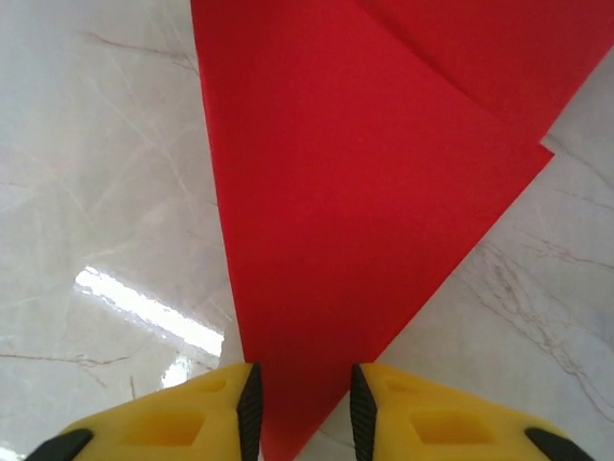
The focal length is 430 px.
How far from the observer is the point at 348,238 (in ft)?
0.32

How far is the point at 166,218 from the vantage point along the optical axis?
10.3 centimetres

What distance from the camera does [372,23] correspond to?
0.09m

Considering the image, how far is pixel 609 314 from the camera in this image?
9.3cm

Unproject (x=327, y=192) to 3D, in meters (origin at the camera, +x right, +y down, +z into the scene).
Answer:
(0.005, -0.009, 0.096)

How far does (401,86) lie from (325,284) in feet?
0.15

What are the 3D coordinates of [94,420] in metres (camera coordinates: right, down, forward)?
(-0.033, 0.030, 0.066)

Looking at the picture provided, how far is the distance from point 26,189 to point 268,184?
0.211 ft

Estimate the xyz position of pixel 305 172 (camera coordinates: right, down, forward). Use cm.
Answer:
(0.0, -1.3, 9.6)

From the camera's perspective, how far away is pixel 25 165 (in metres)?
0.11

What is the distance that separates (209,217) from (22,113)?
0.186 ft

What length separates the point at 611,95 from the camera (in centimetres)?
9.0

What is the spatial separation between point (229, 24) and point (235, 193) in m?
0.04

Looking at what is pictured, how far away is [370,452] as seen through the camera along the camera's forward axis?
7.1cm

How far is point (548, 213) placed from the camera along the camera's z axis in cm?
9.3

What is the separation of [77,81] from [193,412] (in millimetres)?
85

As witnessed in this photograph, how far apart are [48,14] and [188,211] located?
0.06 metres

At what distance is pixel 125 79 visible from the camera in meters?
0.10
